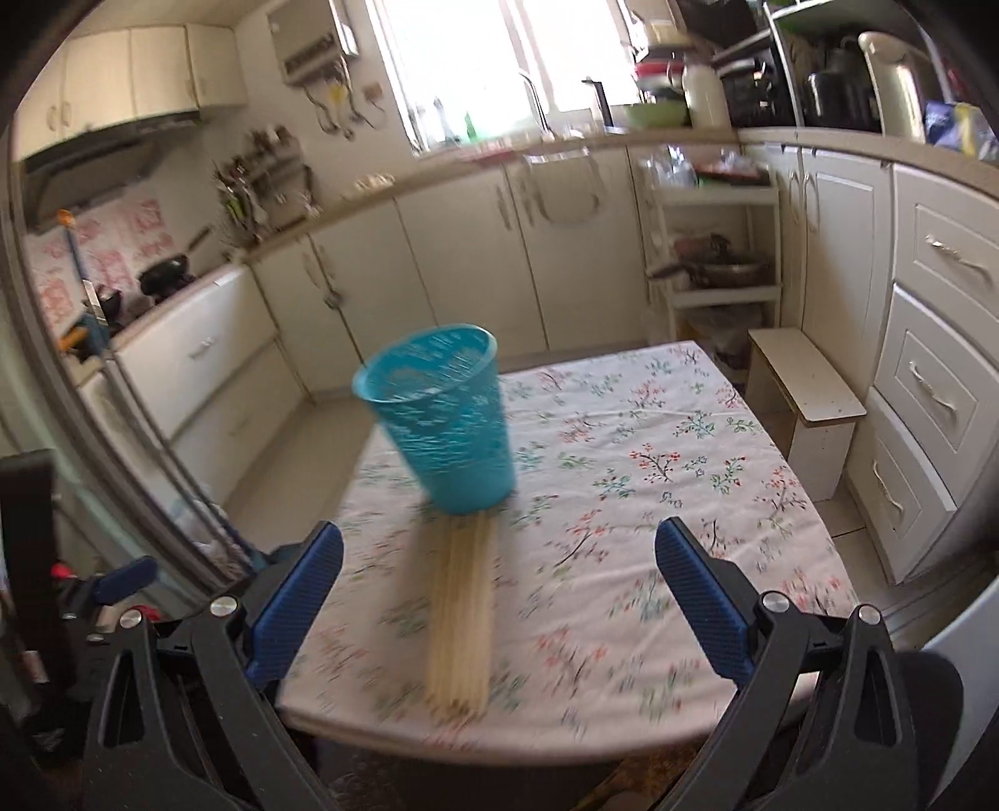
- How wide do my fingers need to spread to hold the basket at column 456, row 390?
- Roughly 10.5 cm
